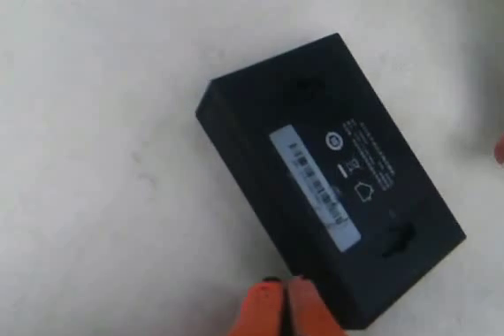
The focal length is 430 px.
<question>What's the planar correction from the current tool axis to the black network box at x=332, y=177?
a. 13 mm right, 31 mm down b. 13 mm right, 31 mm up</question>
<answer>b.</answer>
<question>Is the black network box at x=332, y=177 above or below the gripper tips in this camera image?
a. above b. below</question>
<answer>a.</answer>
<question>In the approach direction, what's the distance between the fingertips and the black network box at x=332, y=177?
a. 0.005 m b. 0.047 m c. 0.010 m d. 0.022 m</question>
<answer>d.</answer>
